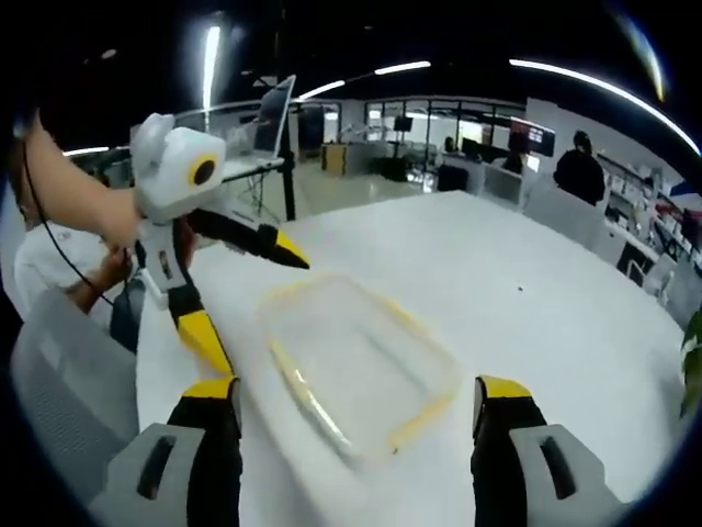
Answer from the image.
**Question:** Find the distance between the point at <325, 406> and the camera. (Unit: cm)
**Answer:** The point at <325, 406> sits about 19.3 cm away.

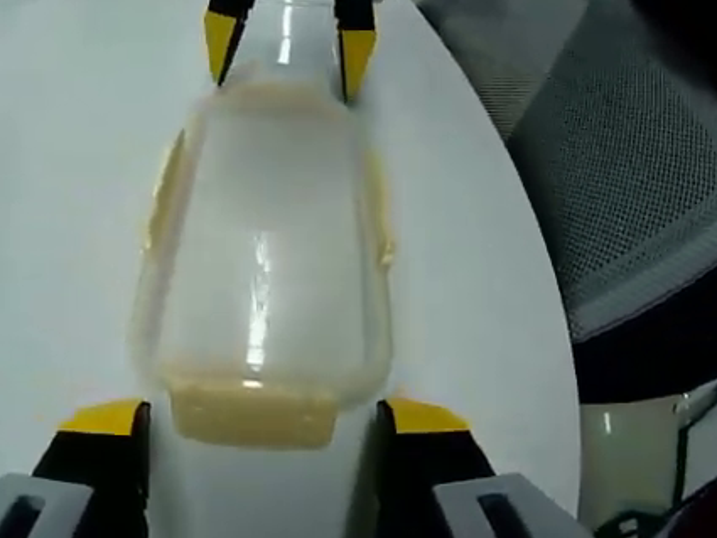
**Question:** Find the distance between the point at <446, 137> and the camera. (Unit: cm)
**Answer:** The point at <446, 137> sits about 22.9 cm away.

